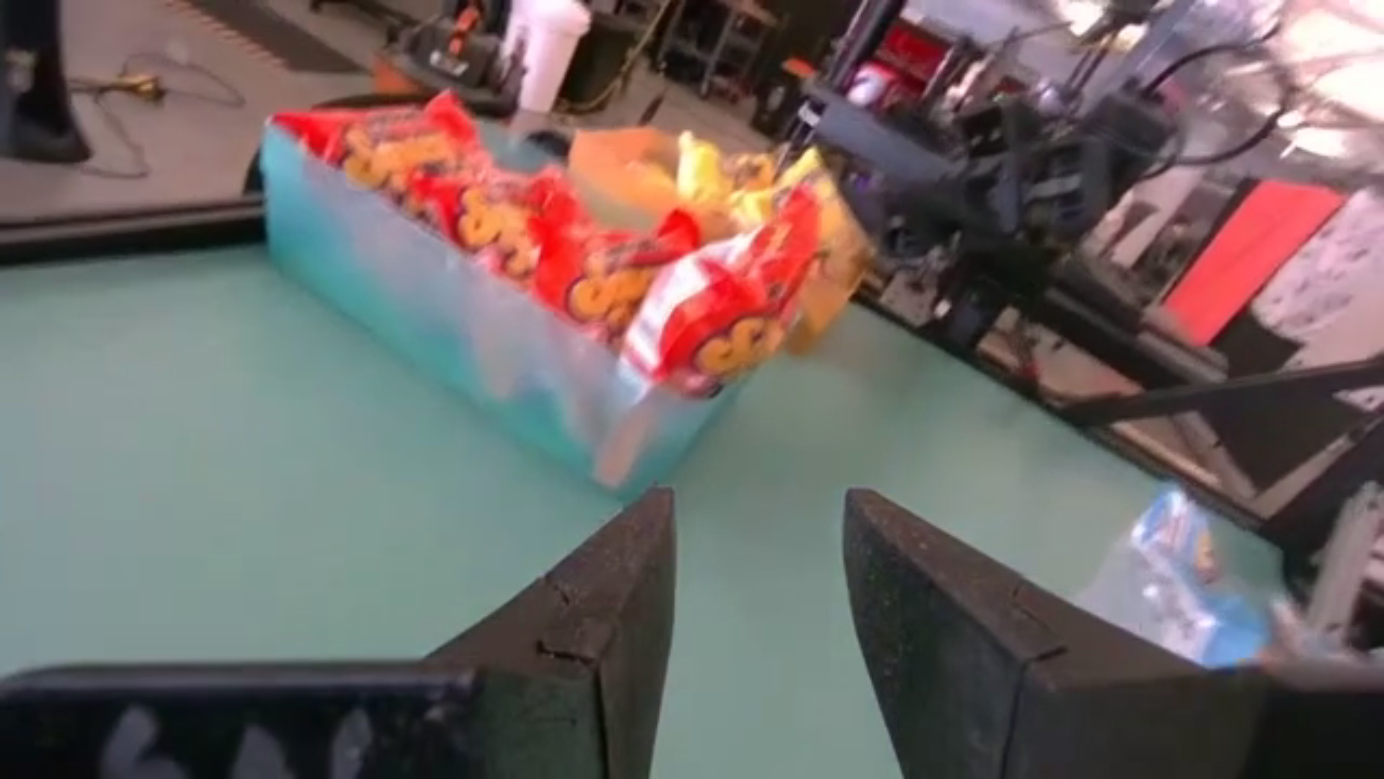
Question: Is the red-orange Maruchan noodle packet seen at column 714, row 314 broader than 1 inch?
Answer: yes

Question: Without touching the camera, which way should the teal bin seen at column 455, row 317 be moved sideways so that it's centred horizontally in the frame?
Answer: right

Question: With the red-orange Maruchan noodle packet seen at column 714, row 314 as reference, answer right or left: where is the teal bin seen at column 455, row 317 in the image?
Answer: left

